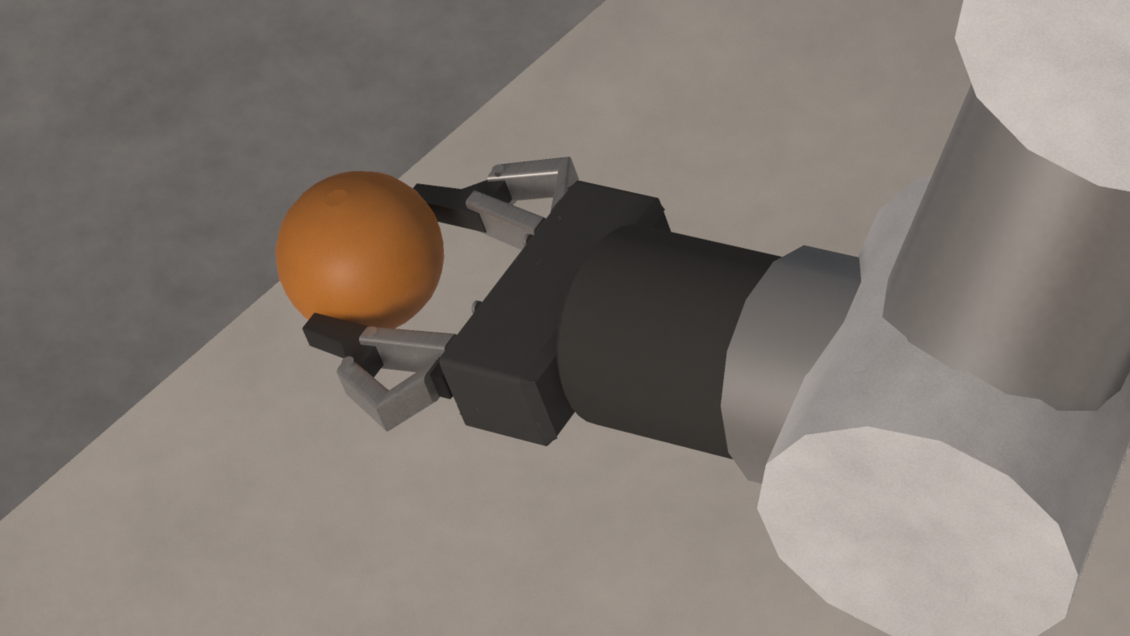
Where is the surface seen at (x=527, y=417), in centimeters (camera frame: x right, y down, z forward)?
(-1.3, 3.4, 155.2)

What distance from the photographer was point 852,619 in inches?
72.98

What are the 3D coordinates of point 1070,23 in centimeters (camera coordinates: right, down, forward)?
(14.6, -8.5, 132.8)

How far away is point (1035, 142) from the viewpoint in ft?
4.497

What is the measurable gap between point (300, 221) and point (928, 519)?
28.1 centimetres

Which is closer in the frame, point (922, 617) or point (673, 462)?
point (922, 617)

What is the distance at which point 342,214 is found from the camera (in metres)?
1.603

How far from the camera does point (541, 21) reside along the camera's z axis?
3437mm

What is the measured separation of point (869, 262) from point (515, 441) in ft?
1.538

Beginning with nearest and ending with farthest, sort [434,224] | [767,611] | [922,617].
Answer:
[922,617]
[434,224]
[767,611]

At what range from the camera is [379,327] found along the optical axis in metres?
1.615

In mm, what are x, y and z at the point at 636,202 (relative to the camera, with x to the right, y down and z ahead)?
(25, -40, 1587)

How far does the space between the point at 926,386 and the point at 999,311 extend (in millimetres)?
35

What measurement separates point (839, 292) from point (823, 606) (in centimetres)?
39.1

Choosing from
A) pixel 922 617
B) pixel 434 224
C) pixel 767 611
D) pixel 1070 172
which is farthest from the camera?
pixel 767 611

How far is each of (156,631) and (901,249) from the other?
536 millimetres

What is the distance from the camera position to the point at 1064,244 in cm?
139.5

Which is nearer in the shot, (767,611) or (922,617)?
(922,617)

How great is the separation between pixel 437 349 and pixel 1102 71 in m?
0.323

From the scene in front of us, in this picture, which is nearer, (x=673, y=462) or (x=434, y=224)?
(x=434, y=224)

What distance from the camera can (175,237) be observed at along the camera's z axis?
3.333m

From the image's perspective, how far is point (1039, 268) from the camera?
140.3 cm

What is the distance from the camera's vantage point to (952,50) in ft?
6.786
